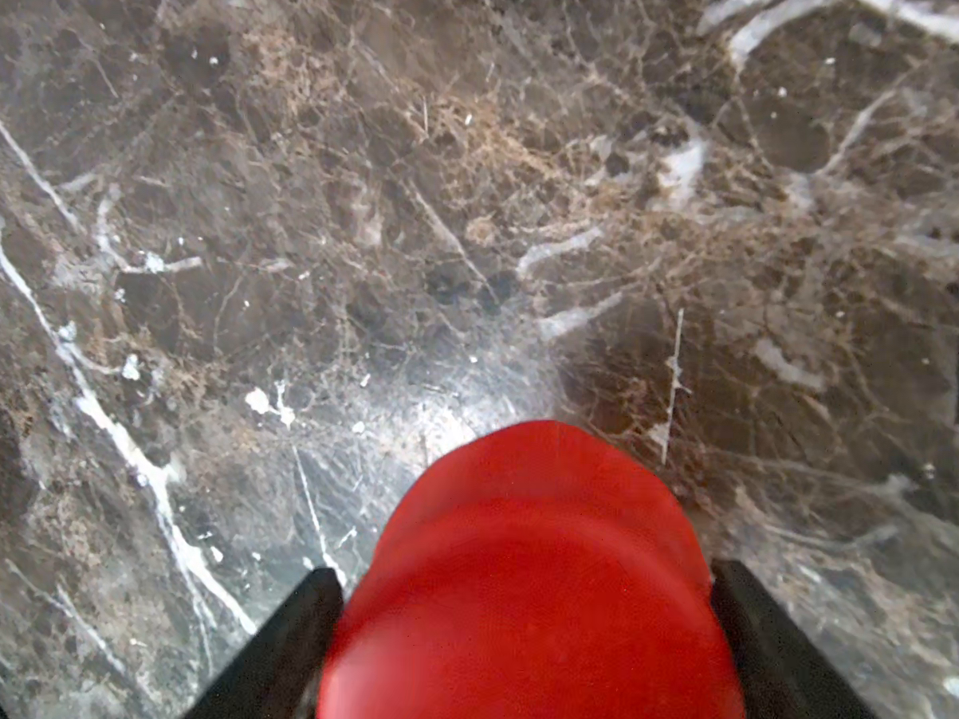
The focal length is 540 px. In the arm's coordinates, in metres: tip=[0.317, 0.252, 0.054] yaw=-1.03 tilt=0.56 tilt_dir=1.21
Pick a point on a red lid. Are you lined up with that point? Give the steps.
Red lid: at (534, 642)
Going straight down, the gripper lands at: (529, 593)
Error right in the image ≈ 0.011 m
Error up in the image ≈ 0.011 m (measured parallel to the ground, though from here the point appears below the landing spot)
Image right, in the arm's axes = (cos(yaw), sin(yaw)) = (cos(-1.03), sin(-1.03)) = (0.515, -0.857)
Image up, in the arm's axes = (-sin(yaw), cos(yaw)) = (0.857, 0.515)
Move = error right × image right + error up × image up = 0.011 × (0.515, -0.857) + 0.011 × (0.857, 0.515) = (0.015, -0.004) m
Goal = tip + move = (0.317, 0.252) + (0.015, -0.004) = (0.332, 0.248) m
Distance to move = √(0.015² + (-0.004)²) = 0.016 m
Lined up (within 0.02 m)? 0.016 < 0.02, so yes
